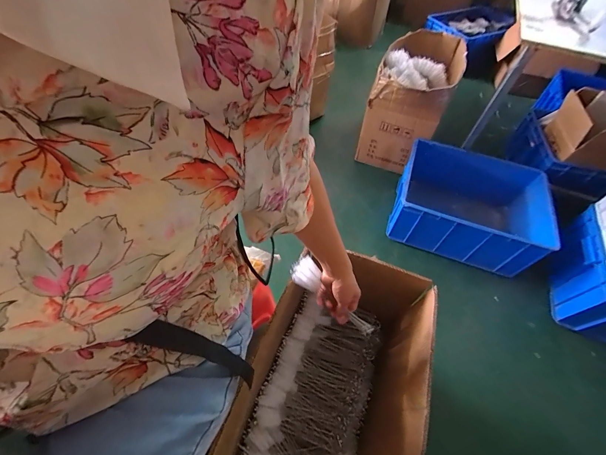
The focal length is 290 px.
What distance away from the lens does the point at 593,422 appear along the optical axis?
2.902 feet

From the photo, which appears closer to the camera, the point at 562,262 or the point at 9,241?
the point at 9,241

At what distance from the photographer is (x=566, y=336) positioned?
3.193ft

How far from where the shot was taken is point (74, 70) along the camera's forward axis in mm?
108

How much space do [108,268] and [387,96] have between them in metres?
1.22

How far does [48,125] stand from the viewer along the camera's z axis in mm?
122

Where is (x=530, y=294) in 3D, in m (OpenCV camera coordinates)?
(0.843, 0.248, 1.058)

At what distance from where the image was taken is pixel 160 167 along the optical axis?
0.15 metres

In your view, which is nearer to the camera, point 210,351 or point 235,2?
point 235,2

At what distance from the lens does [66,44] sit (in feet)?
0.30

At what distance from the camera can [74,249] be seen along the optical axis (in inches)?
5.86

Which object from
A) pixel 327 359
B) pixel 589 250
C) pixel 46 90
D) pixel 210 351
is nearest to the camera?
pixel 46 90

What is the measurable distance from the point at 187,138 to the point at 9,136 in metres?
0.07

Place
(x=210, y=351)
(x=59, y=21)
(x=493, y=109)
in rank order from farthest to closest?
(x=493, y=109), (x=210, y=351), (x=59, y=21)

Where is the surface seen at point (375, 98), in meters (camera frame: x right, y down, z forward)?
(0.302, -0.538, 1.190)

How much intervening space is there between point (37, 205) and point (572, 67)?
2.31m

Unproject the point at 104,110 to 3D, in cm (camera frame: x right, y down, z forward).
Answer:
(-8.7, -5.1, 12.6)

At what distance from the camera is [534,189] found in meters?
1.17

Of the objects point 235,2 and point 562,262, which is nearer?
point 235,2

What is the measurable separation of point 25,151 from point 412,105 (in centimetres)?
125.4

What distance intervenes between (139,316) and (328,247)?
0.33 metres

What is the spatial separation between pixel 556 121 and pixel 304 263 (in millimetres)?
1357

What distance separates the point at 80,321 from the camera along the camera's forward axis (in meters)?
0.17
